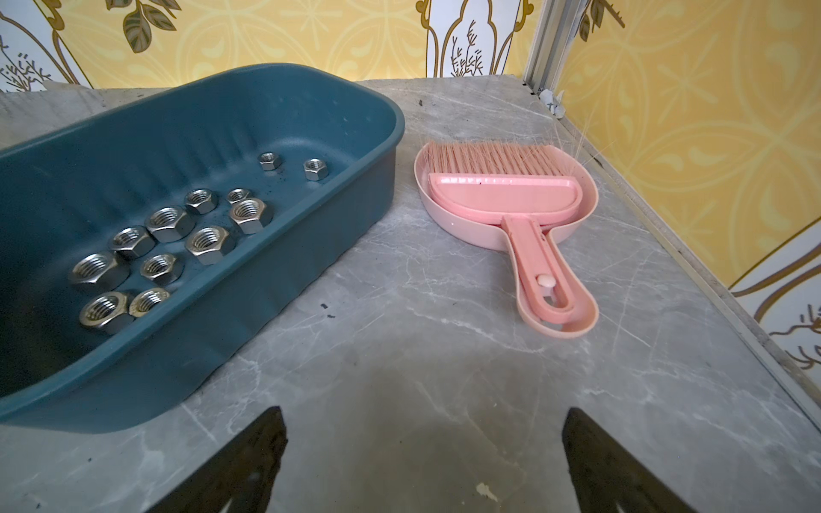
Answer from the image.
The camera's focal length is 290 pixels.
> How far must the arm move sideways so the gripper is aligned with the dark teal plastic storage box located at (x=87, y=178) in cm?
21.7 cm to the left.
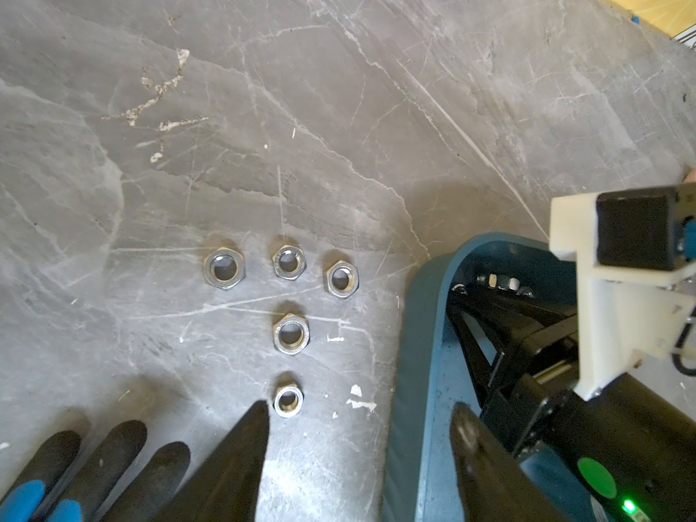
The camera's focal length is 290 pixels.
> How far must the arm move sideways so the gripper is aligned with the small nut located at (x=290, y=259) in cm?
4.5 cm to the left.
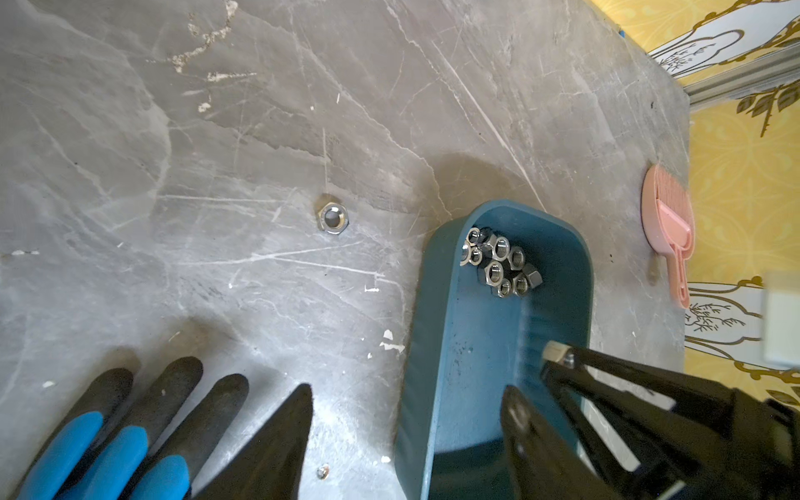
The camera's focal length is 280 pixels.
> How far must the arm move sideways so the gripper is aligned with the shallow teal plastic storage box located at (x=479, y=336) in cm?
7.7 cm to the right.
